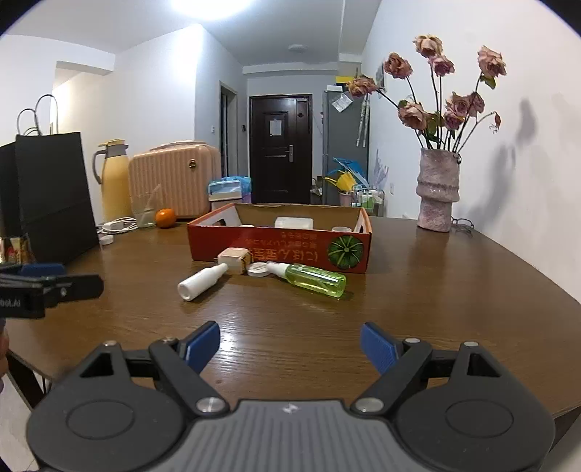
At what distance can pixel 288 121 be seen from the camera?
14.661 feet

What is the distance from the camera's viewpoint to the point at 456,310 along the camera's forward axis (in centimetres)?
32.4

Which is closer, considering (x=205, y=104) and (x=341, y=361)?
(x=341, y=361)

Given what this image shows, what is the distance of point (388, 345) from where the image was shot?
4.15 inches

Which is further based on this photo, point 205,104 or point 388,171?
point 205,104

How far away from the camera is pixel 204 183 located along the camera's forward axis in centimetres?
75.4

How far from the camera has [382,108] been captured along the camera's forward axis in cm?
210.2

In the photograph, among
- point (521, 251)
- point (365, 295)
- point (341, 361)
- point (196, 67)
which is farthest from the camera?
point (196, 67)

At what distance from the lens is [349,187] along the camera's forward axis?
269.3cm

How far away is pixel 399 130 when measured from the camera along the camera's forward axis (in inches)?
66.72

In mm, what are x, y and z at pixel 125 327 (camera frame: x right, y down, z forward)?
(-212, 83, 290)

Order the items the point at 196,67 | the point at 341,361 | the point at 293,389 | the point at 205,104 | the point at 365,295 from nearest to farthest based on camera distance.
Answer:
1. the point at 293,389
2. the point at 341,361
3. the point at 365,295
4. the point at 196,67
5. the point at 205,104

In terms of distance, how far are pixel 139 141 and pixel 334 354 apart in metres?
3.454

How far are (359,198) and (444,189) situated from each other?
1538mm

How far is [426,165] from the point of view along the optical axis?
666 mm

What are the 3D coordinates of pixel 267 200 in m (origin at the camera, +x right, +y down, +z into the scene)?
(-0.467, -1.182, 5.072)

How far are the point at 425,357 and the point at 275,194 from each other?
5.112 meters

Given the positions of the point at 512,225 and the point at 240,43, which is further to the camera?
the point at 240,43

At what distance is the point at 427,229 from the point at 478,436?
781 mm

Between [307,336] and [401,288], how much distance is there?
186 millimetres

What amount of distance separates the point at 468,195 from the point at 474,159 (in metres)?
0.138

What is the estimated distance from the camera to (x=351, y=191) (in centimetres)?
250.8

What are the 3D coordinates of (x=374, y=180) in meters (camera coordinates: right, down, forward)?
(0.865, -0.856, 2.648)
